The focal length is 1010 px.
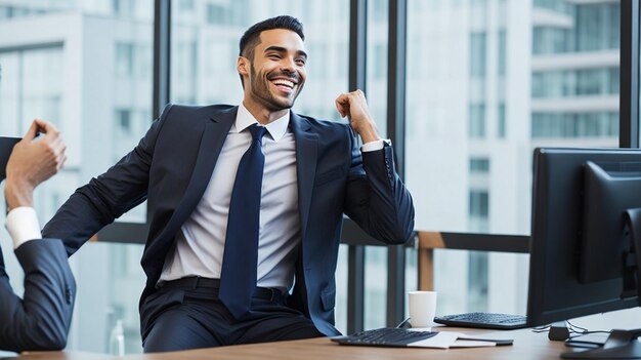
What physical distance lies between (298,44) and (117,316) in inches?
96.5

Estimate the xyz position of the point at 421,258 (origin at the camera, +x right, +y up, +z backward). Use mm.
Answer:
(348, -272, -3479)

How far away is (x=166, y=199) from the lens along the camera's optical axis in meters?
2.85

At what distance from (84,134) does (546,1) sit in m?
2.38

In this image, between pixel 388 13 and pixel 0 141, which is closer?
pixel 0 141

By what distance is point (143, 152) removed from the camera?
9.75ft

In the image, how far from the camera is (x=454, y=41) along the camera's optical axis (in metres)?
3.97

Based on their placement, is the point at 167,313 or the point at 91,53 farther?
the point at 91,53

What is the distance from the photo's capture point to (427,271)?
11.4ft

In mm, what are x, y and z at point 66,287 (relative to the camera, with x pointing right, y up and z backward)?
(-505, -213, -2000)

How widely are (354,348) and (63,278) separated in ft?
1.97

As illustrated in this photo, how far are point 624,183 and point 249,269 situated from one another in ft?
3.55

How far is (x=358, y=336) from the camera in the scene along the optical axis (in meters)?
2.15

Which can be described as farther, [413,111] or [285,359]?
[413,111]

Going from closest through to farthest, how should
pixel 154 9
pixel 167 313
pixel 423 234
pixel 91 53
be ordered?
pixel 167 313, pixel 423 234, pixel 154 9, pixel 91 53

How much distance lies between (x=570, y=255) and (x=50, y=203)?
3.56 metres

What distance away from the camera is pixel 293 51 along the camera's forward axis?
2.95m

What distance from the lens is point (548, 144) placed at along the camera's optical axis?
3842 mm

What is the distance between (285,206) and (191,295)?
14.3 inches

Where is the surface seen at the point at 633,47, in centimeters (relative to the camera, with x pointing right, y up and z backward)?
(92, 39, -298)

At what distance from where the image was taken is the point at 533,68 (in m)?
3.84

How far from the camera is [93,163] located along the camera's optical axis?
4.93 meters

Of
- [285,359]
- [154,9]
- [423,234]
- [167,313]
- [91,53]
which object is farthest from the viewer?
[91,53]
